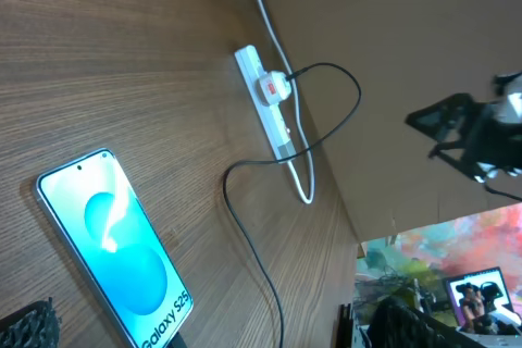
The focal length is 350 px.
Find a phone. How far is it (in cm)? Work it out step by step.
Location: (84, 191)
Opposite edges: (69, 163), (167, 345)
Size in pixels = √((167 - 69)² + (345 - 163)²) = 207 px
Real size ≈ 14.6 cm
Distance from the camera = focal length × real size / size in pixels = 350 × 14.6 / 207 = 24.7 cm
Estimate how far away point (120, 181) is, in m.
0.263
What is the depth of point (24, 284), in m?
0.192
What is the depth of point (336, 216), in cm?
86.9
